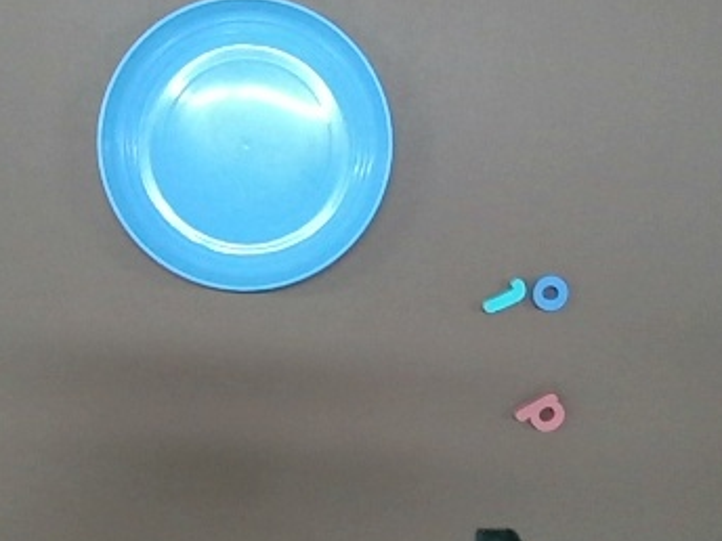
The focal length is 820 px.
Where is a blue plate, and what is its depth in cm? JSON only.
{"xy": [246, 126], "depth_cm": 56.1}
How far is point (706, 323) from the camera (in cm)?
57.9
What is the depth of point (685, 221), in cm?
57.3
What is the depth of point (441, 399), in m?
0.582
